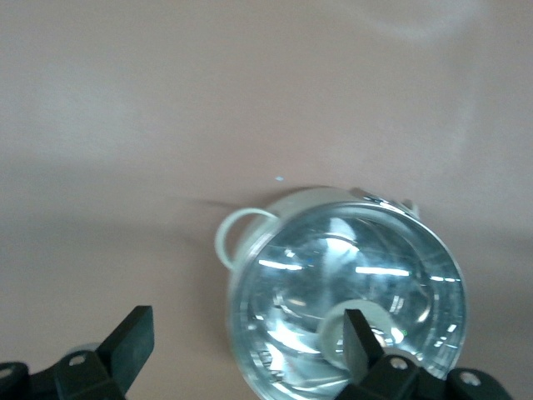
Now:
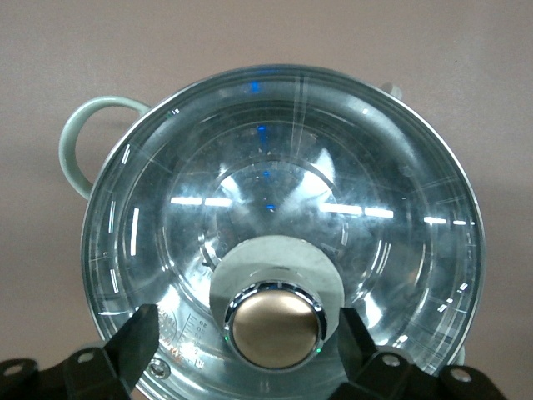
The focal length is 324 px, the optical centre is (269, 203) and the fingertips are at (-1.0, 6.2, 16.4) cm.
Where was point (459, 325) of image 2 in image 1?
[449, 357]
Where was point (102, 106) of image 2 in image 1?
[244, 214]
